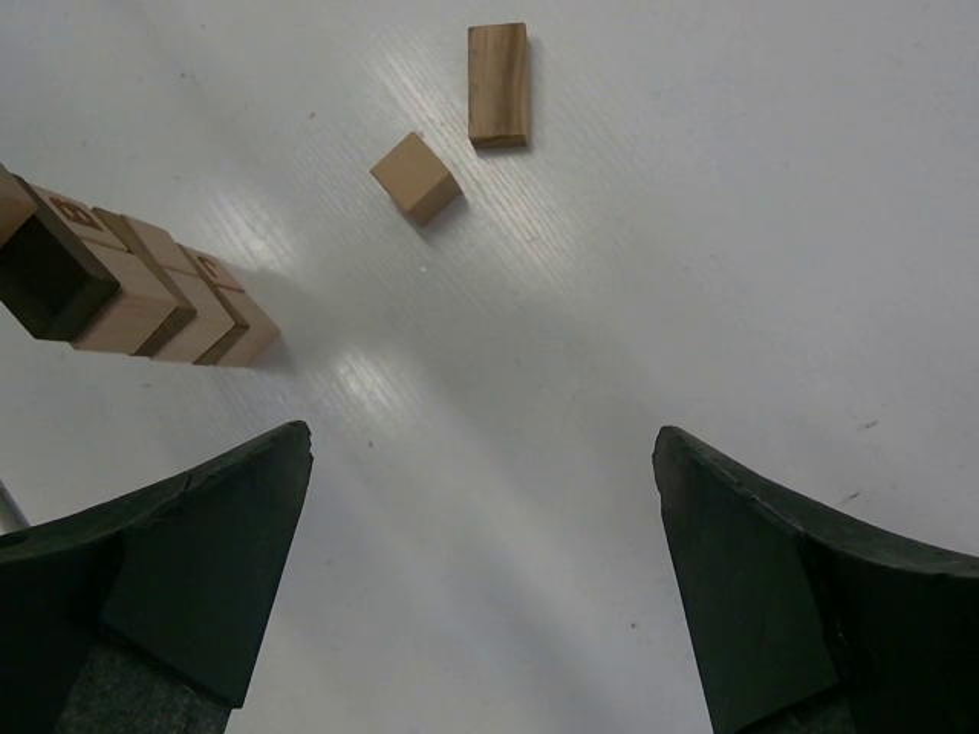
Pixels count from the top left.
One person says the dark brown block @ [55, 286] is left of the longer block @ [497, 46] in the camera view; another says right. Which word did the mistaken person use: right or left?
Right.
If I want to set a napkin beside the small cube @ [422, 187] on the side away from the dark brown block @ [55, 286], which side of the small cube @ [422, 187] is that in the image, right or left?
Right.
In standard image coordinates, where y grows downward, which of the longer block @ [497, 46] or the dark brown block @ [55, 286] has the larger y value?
The dark brown block.
